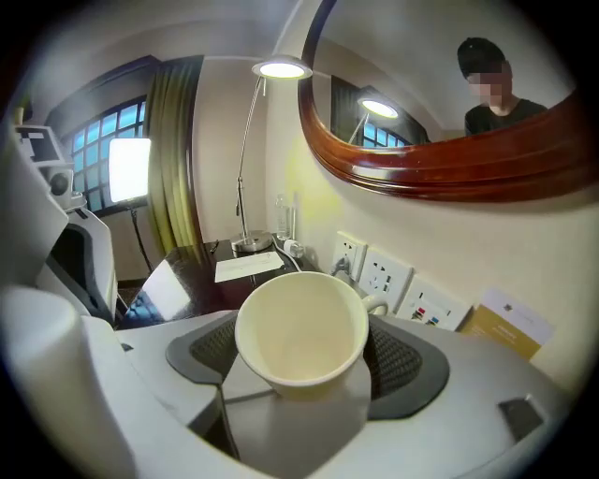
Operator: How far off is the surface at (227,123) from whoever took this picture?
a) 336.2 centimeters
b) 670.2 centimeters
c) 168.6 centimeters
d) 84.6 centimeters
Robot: d
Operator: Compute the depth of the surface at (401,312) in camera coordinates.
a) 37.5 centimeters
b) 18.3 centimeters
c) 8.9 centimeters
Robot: b
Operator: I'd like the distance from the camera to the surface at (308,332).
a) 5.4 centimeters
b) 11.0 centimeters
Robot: b
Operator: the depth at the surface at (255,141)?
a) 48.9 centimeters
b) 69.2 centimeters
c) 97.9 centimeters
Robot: c
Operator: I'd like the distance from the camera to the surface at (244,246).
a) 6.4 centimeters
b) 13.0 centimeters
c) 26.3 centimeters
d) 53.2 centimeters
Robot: d
